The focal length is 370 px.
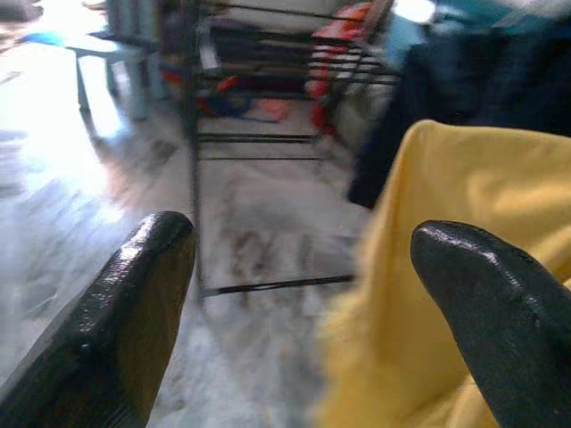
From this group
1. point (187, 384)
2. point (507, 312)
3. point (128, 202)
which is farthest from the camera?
point (128, 202)

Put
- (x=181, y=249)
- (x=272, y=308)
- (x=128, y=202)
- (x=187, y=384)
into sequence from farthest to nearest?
1. (x=128, y=202)
2. (x=272, y=308)
3. (x=187, y=384)
4. (x=181, y=249)

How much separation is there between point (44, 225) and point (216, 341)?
598mm

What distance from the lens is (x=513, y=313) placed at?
6.5cm

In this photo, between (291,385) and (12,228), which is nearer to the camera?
(291,385)

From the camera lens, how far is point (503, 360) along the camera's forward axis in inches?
2.64

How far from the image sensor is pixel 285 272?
3.314 feet

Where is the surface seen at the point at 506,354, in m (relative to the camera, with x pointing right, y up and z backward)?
(0.040, -0.026, -0.066)

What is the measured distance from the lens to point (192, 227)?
0.10 meters

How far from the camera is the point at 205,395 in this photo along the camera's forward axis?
0.74 m

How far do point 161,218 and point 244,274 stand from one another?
91.0cm

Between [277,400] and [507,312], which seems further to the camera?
[277,400]

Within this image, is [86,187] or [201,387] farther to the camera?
[86,187]

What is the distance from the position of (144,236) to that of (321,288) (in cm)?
93.6

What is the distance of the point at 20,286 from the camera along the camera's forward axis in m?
0.86

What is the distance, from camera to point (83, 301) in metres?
0.06

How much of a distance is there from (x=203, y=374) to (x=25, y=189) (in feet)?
2.67

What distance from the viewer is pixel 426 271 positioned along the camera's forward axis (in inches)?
3.79

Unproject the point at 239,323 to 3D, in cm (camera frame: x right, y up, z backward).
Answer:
(-11.8, -26.9, -87.5)

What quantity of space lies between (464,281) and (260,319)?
2.805 feet

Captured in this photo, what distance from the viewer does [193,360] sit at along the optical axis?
79.2 cm

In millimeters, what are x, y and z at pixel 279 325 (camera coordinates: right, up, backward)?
(-22, -278, -886)
